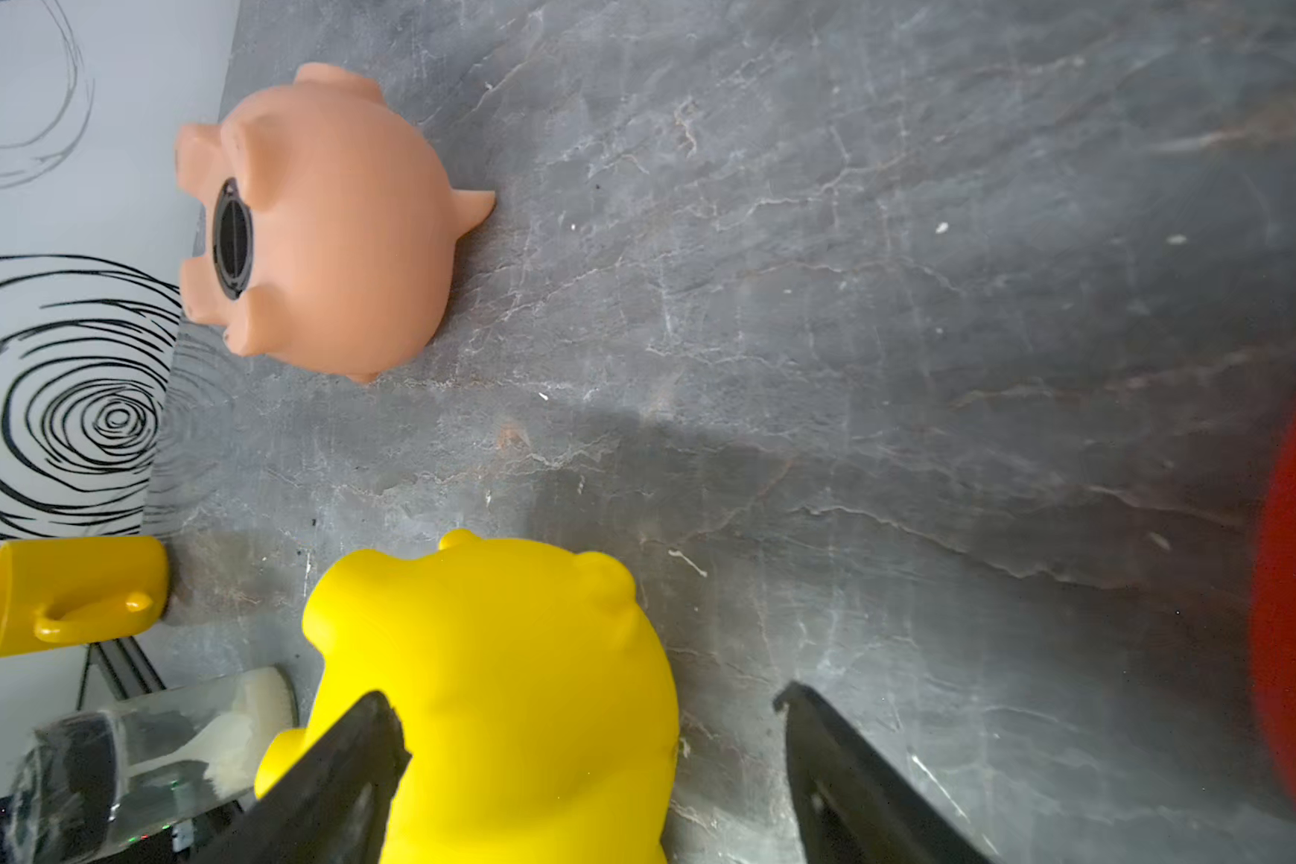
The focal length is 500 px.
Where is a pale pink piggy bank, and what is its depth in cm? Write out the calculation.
Pixel: (328, 223)
Opposite edges: (251, 356), (376, 83)
Size in pixels = sqrt((376 - 251)^2 + (356 - 83)^2) = 300 px
Real size ≈ 11.8 cm
Distance = focal length * real size / size in pixels = 500 * 11.8 / 300 = 19.7 cm
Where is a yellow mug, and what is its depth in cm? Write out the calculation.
Pixel: (71, 594)
Opposite edges: (74, 538), (78, 645)
Size in pixels = sqrt((78 - 74)^2 + (645 - 538)^2) = 107 px
Real size ≈ 8.3 cm
Distance = focal length * real size / size in pixels = 500 * 8.3 / 107 = 38.8 cm
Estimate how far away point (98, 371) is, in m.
0.518
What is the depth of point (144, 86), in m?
0.502
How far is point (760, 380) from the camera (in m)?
0.169
